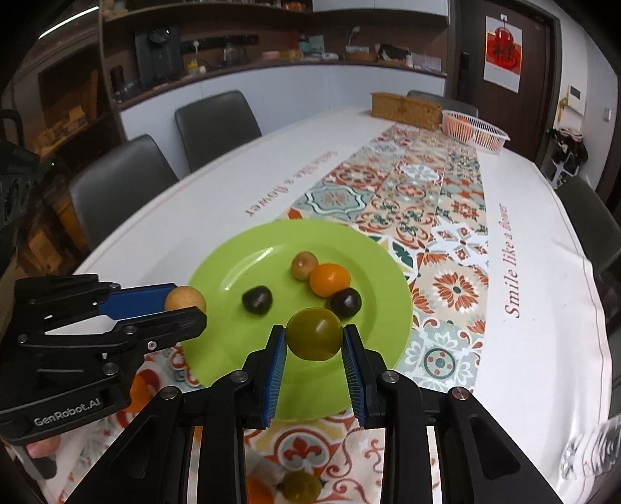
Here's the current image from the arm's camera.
1. If the picture were reflected across its vertical centre line, is the yellowish fruit at (184, 296) then to the left or right of the orange at (328, 278)?
Right.
2. An arm moving in from the image's left side grabs the first object it reaches horizontally. Which is it, the orange at (328, 278) or the yellowish fruit at (184, 296)?
The yellowish fruit.
3. If an ultrasonic sensor beside the lens pinged both, which echo would return first: the yellowish fruit at (184, 296) or the orange at (328, 278)?
The yellowish fruit.
